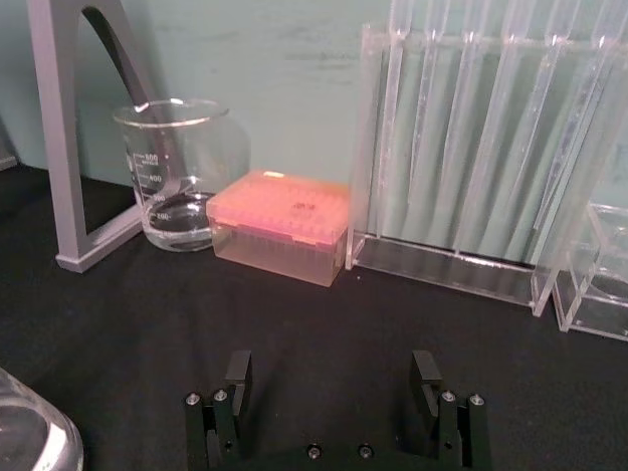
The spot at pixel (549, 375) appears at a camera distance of 24.6 cm.
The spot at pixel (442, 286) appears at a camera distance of 32.3 cm.
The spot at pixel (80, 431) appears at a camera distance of 21.0 cm.
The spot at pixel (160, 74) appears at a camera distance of 39.7 cm.
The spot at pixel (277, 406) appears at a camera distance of 22.6 cm.
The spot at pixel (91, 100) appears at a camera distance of 44.6 cm.
